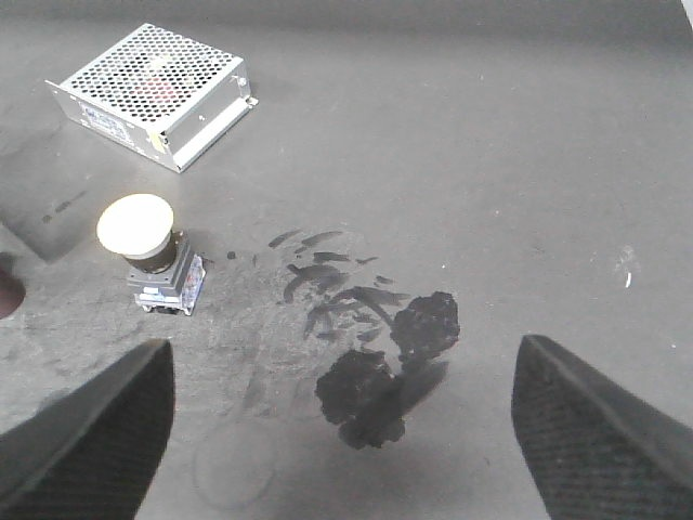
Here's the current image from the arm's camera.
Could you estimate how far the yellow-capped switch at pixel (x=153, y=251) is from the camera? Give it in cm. About 28.9 cm.
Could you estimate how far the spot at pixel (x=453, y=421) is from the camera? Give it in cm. About 29.2 cm.
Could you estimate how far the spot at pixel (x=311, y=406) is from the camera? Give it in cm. About 30.1 cm.
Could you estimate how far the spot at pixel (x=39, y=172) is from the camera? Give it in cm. About 42.0 cm.
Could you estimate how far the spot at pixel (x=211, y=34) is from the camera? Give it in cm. About 52.0 cm.
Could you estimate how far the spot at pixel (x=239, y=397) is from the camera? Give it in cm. About 30.7 cm.
